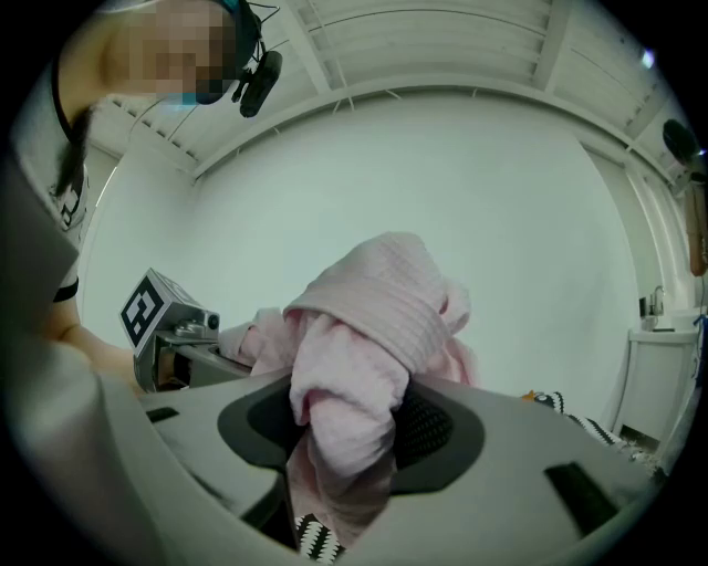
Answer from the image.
camera depth of the spot at pixel (236, 206): 116.9 cm.
closer one (the spot at pixel (425, 149), the spot at pixel (268, 168)): The spot at pixel (425, 149).
distance the spot at pixel (268, 168) to the spot at pixel (459, 139): 138.6 cm.
